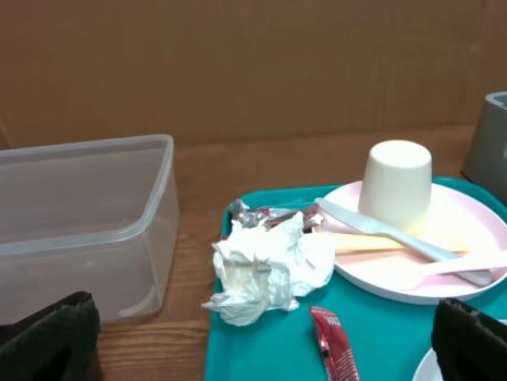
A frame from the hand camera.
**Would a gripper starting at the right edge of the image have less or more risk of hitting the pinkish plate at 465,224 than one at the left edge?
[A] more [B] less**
A

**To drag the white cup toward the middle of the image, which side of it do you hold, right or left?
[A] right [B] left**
B

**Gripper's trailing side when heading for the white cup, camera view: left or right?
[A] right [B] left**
B

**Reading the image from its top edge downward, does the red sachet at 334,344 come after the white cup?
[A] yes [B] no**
A

